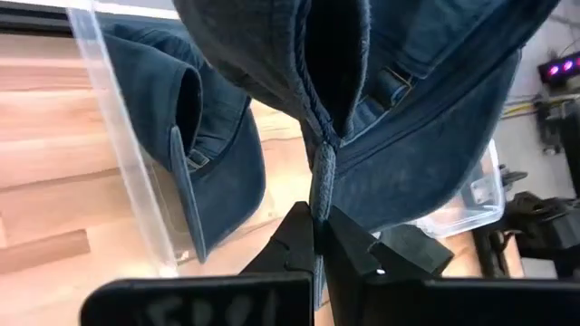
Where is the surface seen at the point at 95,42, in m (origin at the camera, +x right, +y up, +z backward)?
(-0.123, 0.077, -0.181)

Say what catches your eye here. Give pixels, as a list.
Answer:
- back strap [391,83]

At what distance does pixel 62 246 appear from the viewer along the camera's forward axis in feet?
0.867

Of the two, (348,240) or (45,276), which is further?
(45,276)

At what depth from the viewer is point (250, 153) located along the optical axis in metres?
0.355

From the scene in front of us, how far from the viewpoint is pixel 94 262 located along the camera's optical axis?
27.5cm

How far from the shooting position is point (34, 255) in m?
0.254

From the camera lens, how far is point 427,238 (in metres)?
0.465

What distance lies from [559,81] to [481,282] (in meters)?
4.017

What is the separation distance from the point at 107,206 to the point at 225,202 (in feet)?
0.382

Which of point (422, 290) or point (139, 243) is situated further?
point (139, 243)

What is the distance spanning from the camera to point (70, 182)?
276 mm

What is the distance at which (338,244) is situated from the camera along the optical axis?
2.99 inches

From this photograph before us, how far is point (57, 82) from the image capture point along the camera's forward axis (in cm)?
28.4

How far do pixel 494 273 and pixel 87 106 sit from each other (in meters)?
0.767

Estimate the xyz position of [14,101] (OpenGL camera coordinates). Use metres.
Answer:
(-0.253, 0.058, -0.264)

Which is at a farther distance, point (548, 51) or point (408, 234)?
point (548, 51)

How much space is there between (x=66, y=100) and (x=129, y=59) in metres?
0.139
